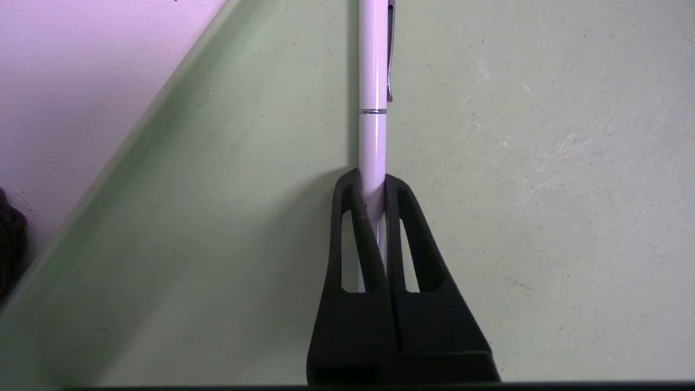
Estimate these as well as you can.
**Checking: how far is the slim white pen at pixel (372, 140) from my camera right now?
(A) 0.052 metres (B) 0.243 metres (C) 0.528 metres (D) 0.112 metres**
(D) 0.112 metres

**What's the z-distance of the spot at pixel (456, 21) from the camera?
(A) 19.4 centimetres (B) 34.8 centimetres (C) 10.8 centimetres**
(C) 10.8 centimetres

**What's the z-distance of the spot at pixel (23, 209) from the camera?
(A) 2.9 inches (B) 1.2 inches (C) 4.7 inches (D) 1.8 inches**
(C) 4.7 inches

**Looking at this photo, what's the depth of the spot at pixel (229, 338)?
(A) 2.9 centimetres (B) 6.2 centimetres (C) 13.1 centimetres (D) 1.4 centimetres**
(C) 13.1 centimetres

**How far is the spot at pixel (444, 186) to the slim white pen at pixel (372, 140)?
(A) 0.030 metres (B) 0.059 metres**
(A) 0.030 metres

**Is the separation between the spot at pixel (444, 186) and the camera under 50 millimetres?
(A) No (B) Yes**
(A) No

